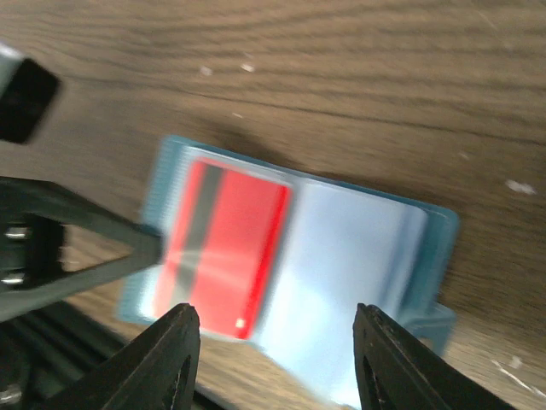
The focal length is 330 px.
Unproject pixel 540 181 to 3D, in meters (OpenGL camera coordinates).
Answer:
(0.114, 0.010, -0.139)

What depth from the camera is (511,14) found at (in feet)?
0.486

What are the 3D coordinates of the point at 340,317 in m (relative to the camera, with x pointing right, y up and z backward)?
(0.032, -0.051, -0.152)

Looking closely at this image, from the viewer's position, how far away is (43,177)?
297mm

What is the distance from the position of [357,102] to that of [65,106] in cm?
25.7

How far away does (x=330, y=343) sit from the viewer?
0.504 ft

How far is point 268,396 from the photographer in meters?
0.187

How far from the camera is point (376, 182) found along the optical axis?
0.169 metres

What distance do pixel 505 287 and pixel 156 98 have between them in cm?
23.9

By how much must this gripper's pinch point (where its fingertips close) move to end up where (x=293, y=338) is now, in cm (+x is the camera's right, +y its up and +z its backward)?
(0.9, -3.3, -7.1)

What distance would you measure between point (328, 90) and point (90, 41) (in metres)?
0.224

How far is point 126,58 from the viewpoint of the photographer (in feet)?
0.853

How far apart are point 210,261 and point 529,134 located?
0.523ft

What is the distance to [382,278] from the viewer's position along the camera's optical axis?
144 mm

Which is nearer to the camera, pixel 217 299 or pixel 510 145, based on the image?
pixel 510 145

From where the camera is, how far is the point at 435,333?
14.5cm

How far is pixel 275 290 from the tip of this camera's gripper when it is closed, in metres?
0.082

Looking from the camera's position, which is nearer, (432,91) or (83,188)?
(432,91)

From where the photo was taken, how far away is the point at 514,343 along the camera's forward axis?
13.9 cm

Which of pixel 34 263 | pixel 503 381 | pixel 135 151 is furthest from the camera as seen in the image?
pixel 135 151

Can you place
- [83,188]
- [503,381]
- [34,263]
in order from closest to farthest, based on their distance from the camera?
[503,381], [34,263], [83,188]

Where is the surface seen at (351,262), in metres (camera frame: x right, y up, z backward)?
(0.037, -0.026, -0.152)

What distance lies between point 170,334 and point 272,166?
4.94 inches

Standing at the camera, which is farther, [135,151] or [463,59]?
[135,151]

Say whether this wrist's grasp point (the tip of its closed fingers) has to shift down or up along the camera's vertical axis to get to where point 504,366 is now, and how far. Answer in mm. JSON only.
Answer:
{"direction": "down", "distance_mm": 34}

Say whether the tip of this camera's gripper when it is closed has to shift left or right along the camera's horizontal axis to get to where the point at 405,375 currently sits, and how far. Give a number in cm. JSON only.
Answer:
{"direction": "right", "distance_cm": 2.3}

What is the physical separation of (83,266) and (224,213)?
0.163m
